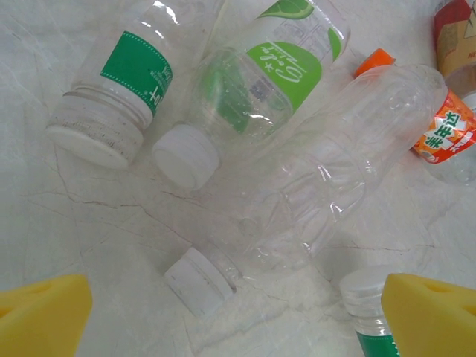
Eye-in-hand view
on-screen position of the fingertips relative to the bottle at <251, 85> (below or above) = below
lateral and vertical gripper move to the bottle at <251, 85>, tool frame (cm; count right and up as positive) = (+0.9, +5.0)
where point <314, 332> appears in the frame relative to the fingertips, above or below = below
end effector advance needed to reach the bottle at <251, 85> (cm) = 8.9
